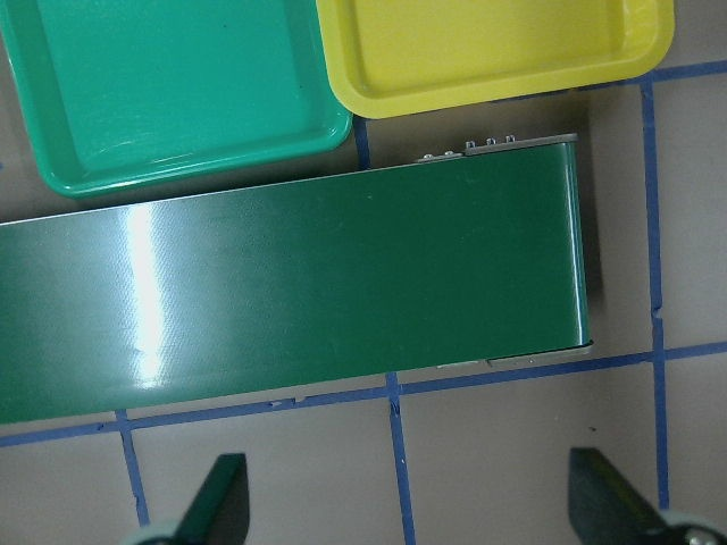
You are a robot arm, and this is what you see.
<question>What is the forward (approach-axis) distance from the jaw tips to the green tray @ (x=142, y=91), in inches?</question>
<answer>About 11 in</answer>
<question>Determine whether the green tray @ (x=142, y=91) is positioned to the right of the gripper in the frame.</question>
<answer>No</answer>
